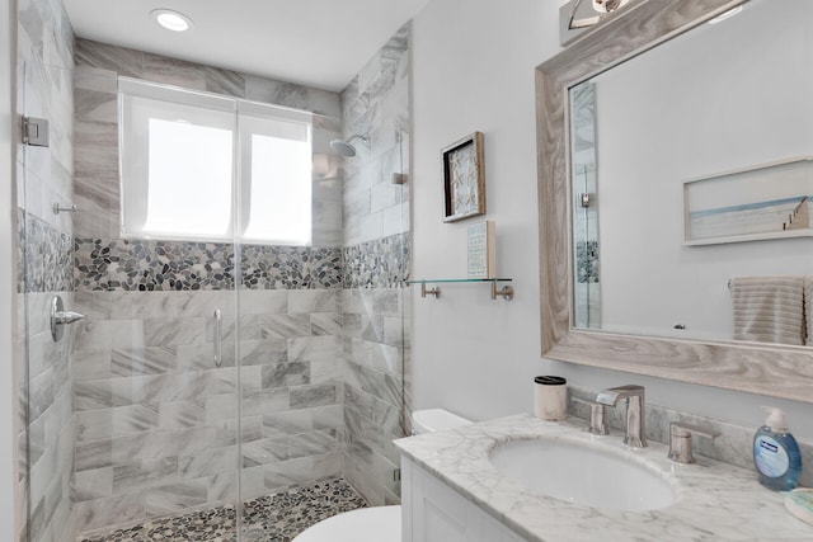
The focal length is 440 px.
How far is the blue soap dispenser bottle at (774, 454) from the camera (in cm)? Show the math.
Edge pixels: (777, 408), (777, 491)
Physical size ≈ 15.0 cm
Size in pixels = 491 - 408 = 83 px
Depth = focal length × physical size / size in pixels = 440 × 15.0 / 83 = 79.5 cm
